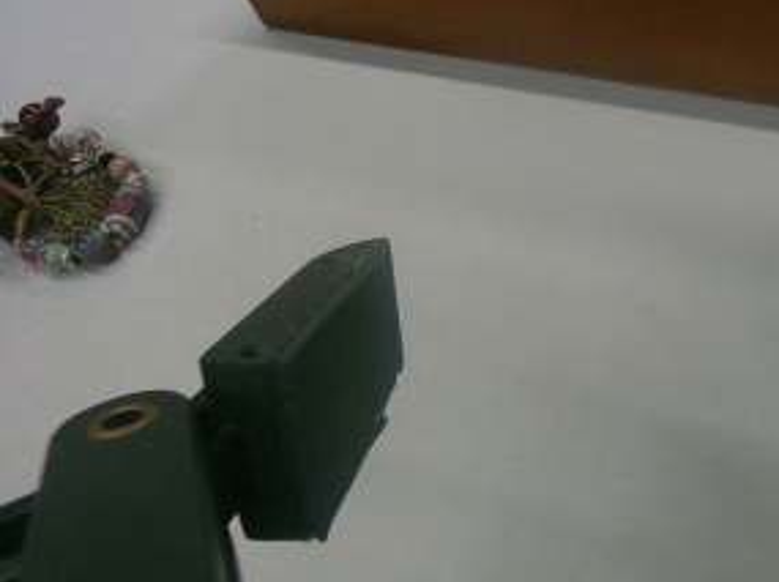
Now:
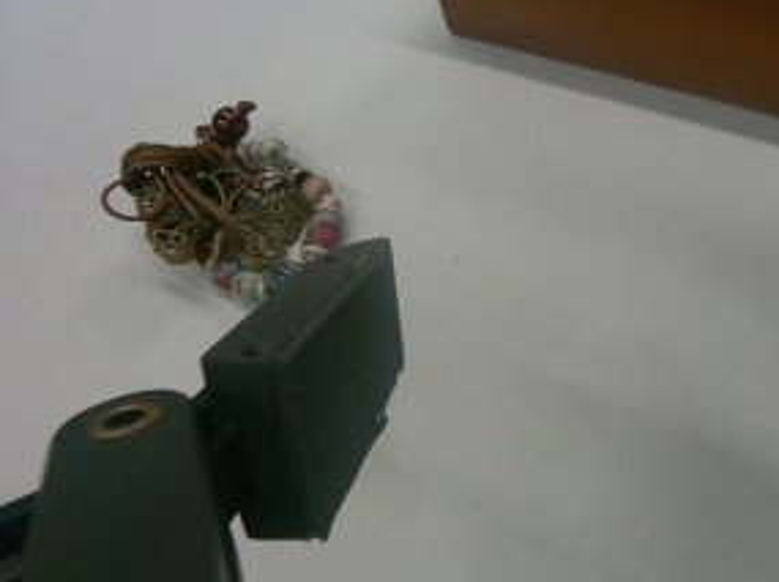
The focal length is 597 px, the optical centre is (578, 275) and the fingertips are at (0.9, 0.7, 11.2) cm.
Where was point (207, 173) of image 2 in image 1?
[11, 161]
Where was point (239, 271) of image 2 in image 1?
[44, 244]
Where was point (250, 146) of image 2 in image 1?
[62, 138]
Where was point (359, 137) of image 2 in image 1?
[173, 124]
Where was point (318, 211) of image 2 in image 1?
[122, 186]
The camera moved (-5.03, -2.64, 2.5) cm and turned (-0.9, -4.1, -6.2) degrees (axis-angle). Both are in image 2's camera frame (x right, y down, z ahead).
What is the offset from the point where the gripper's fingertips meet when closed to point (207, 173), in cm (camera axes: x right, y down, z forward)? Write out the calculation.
Match in image 1: (11, 161)
Lens distortion: small
With the camera's turn undone = (11, 161) rotated by (0.9, 4.1, 6.2) degrees = (100, 104)
Shift in x = 100 - 207 = -107 px
Pixels from centre = 100 - 578 = -478 px
Depth = (focal length * move right - pixels from centre * move ahead) / shift = (597 * (-5.03) - (-478) * 2.5) / (-107) = (-3002.91 - (-1195)) / (-107) = -1807.91 / (-107) = 16.9 cm
Right of the camera ~ -10.7 cm
Down from the camera ~ -2.9 cm
Offset = (right, down, depth) - fingertips = (-10.7, -2.9, 16.9) - (0.9, 0.7, 11.2) = (-11.6, -3.6, 5.7) cm
Between the fingers? no
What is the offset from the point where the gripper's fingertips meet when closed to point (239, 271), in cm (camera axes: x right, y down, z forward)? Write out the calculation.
Match in image 1: (44, 244)
Lens distortion: small
With the camera's turn undone = (44, 244) rotated by (0.9, 4.1, 6.2) degrees = (122, 185)
Shift in x = 122 - 239 = -117 px
Pixels from centre = 122 - 578 = -456 px
Depth = (focal length * move right - pixels from centre * move ahead) / shift = (597 * (-5.03) - (-456) * 2.5) / (-117) = (-3002.91 - (-1140)) / (-117) = -1862.91 / (-117) = 15.9 cm
Right of the camera = (x - centre x) * depth / focal length = (239 - 578) * 15.9 / 597 = -9.0 cm
Down from the camera = (y - centre y) * depth / focal length = (271 - 275) * 15.9 / 597 = -0.1 cm
Offset = (right, down, depth) - fingertips = (-9.0, -0.1, 15.9) - (0.9, 0.7, 11.2) = (-9.9, -0.8, 4.7) cm
Between the fingers? no
